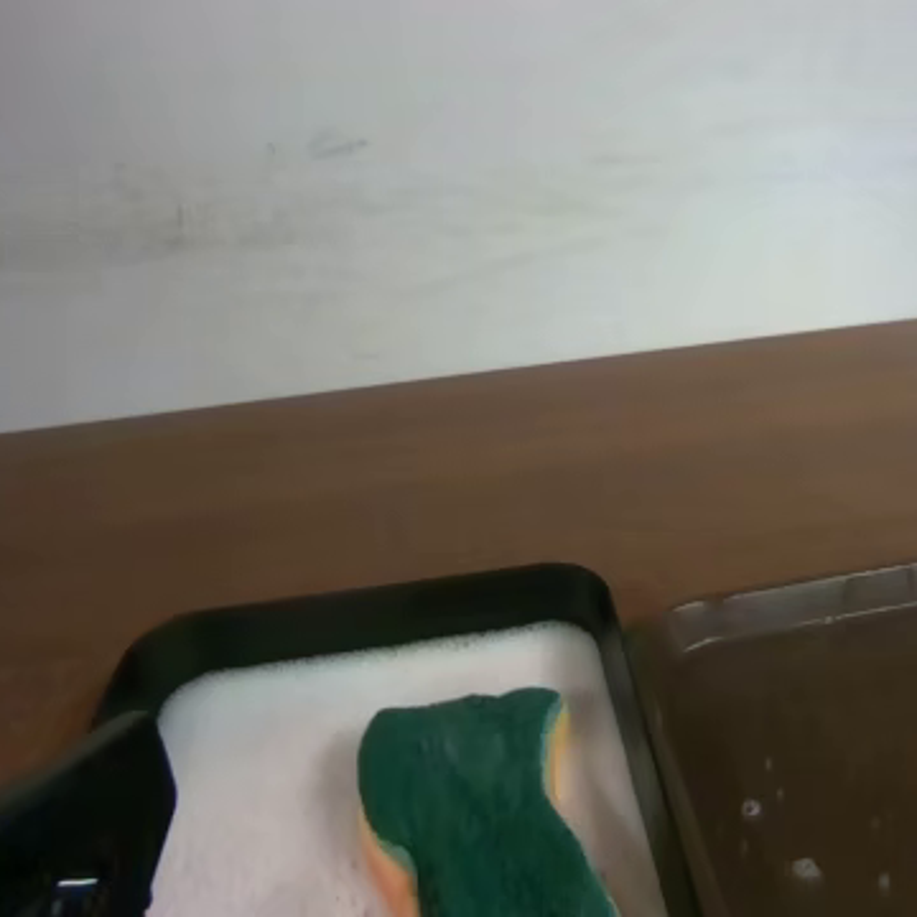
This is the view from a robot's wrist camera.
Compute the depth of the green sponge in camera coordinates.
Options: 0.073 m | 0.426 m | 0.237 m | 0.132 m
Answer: 0.237 m
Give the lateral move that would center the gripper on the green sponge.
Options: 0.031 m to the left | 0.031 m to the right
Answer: 0.031 m to the left
